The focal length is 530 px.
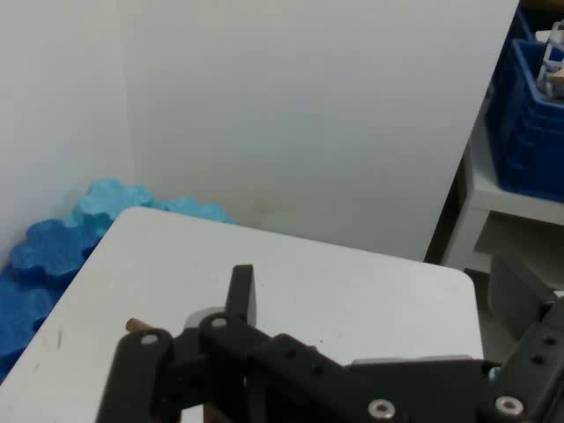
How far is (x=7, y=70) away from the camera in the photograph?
0.78 metres

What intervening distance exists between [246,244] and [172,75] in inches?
18.90

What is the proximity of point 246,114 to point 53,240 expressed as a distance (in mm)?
518

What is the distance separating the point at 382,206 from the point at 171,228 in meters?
0.62

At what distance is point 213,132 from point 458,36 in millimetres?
560

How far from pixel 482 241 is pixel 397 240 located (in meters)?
0.27

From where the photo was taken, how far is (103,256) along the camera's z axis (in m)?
0.82

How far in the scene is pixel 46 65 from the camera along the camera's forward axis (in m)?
0.87

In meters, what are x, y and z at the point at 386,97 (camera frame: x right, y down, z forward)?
(0.222, -0.242, 1.140)

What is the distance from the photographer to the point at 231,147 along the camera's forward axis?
126.1cm

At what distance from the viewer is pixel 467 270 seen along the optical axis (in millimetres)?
1747

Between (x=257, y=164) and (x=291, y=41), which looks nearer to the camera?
(x=291, y=41)

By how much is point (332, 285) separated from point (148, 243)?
0.30m

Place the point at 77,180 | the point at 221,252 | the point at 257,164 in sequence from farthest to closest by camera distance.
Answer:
the point at 257,164
the point at 77,180
the point at 221,252

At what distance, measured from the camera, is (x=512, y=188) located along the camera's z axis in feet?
4.13

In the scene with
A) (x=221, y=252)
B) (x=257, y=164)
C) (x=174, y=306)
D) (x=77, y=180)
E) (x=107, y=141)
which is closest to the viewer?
(x=174, y=306)

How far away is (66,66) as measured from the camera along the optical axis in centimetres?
93.3

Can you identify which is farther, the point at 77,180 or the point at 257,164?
the point at 257,164

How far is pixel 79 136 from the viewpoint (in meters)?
1.02

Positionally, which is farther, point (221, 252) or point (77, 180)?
point (77, 180)

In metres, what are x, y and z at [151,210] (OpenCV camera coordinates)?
(-0.226, -0.001, 0.918)

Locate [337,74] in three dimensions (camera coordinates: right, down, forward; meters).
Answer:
(0.114, -0.285, 1.117)

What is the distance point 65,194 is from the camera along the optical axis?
100.4 cm
